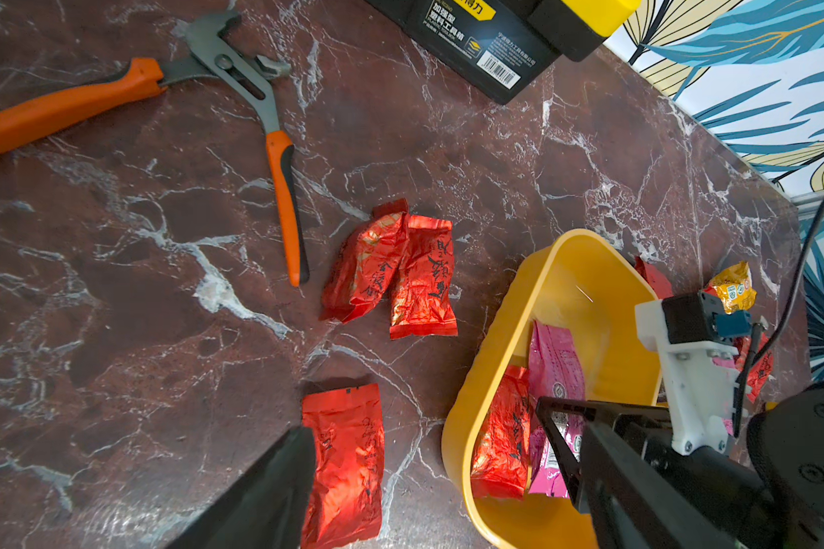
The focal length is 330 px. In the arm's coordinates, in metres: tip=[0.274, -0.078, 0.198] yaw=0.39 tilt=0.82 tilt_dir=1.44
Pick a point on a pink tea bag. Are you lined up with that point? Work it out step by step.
Pink tea bag: at (555, 374)
Going straight down, the gripper lands at: (331, 370)
Gap right in the picture ≈ 0.186 m
Gap up in the picture ≈ -0.007 m
Picture right, in the arm's axes = (cos(yaw), sin(yaw)) = (cos(0.39), sin(0.39)) = (0.925, 0.380)
Picture up, in the arm's axes = (-sin(yaw), cos(yaw)) = (-0.380, 0.925)
Move = gap right × picture right + gap up × picture up = 0.186 × (0.925, 0.380) + (-0.007) × (-0.380, 0.925) = (0.175, 0.064) m
Target = tip + move = (0.274, -0.078) + (0.175, 0.064) = (0.449, -0.014) m
Length of the move = √(0.175² + 0.064²) = 0.186 m
Lined up (within 0.02 m)? 0.186 ≥ 0.02, so no
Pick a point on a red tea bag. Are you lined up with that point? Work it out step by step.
Red tea bag: at (422, 314)
Going straight down, the gripper lands at: (331, 370)
Gap right in the picture ≈ 0.061 m
Gap up in the picture ≈ 0.040 m
Picture right, in the arm's axes = (cos(yaw), sin(yaw)) = (cos(0.39), sin(0.39)) = (0.925, 0.380)
Picture up, in the arm's axes = (-sin(yaw), cos(yaw)) = (-0.380, 0.925)
Move = gap right × picture right + gap up × picture up = 0.061 × (0.925, 0.380) + 0.040 × (-0.380, 0.925) = (0.041, 0.060) m
Target = tip + move = (0.274, -0.078) + (0.041, 0.060) = (0.315, -0.018) m
Length of the move = √(0.041² + 0.060²) = 0.073 m
Lined up (within 0.02 m)? 0.073 ≥ 0.02, so no
